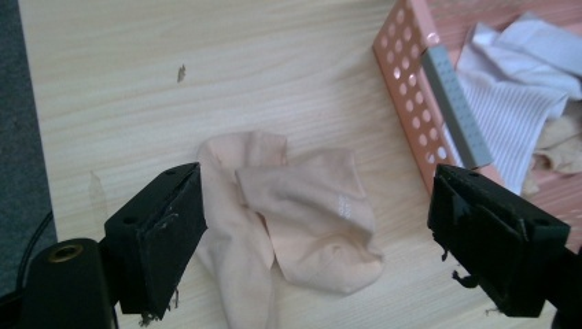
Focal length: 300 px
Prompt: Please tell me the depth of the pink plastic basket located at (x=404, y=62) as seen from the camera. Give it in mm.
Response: 231mm

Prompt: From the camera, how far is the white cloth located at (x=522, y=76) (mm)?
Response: 242mm

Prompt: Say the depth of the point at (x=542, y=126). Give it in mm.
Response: 243mm

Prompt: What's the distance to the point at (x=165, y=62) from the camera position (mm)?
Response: 250mm

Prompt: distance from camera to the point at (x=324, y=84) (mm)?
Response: 262mm

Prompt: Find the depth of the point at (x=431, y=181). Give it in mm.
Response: 241mm

